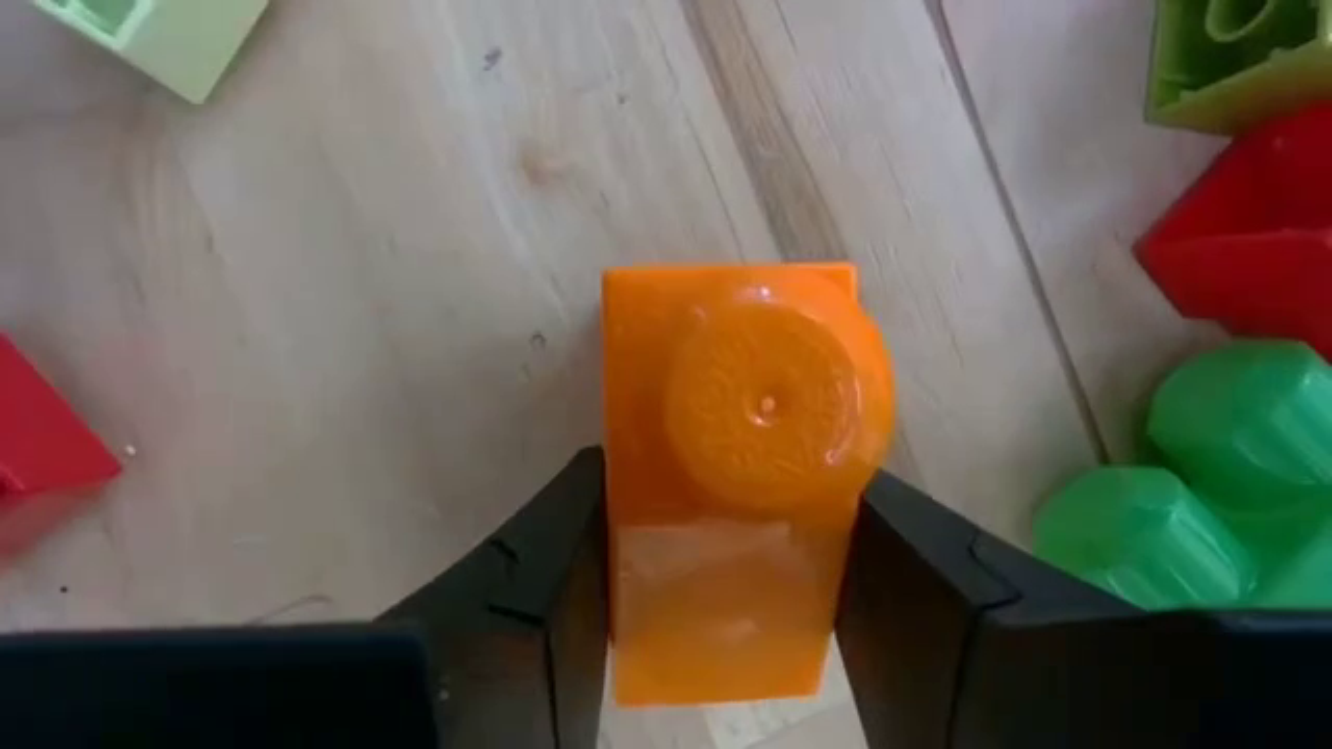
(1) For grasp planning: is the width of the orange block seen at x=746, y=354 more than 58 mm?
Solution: Nope.
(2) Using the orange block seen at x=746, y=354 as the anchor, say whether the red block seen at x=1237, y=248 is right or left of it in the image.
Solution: Right.
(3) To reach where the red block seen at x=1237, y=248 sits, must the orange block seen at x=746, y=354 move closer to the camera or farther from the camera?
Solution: Farther.
